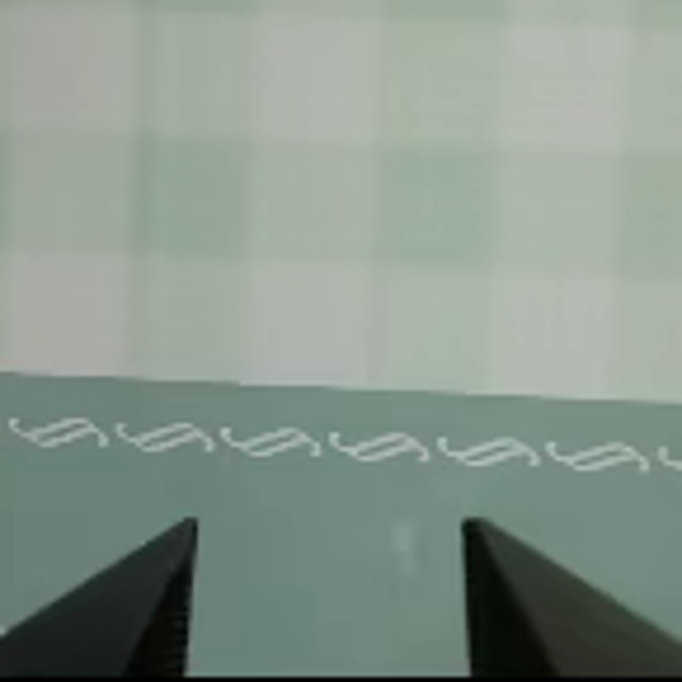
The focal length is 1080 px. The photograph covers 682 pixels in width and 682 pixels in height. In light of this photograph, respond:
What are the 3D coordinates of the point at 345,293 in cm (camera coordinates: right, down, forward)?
(0.2, -1.6, 35.9)

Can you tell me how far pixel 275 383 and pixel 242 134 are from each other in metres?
0.084

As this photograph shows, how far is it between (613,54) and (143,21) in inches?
6.09

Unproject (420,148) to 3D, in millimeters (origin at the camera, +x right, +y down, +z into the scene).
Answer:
(26, -64, 356)

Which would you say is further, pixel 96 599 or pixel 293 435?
pixel 293 435

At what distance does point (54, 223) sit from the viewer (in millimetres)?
360

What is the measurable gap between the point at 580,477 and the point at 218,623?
5.16 inches

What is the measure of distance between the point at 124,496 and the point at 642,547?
0.174 meters

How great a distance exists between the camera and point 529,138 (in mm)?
355

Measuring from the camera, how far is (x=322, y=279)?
0.359 meters

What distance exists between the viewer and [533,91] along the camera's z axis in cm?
35.4

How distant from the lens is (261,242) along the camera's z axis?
359 mm

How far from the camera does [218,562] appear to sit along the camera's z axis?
14.28 inches

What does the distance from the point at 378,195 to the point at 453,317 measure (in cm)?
4.8

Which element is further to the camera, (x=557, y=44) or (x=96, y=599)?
(x=557, y=44)

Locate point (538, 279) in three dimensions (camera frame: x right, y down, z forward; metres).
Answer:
(0.065, -0.020, 0.358)

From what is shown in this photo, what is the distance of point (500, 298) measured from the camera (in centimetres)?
35.8

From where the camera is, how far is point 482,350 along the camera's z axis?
1.178 feet

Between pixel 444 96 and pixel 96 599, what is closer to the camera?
pixel 96 599

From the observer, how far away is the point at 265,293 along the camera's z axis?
36.0cm

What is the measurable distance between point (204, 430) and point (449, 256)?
100 mm
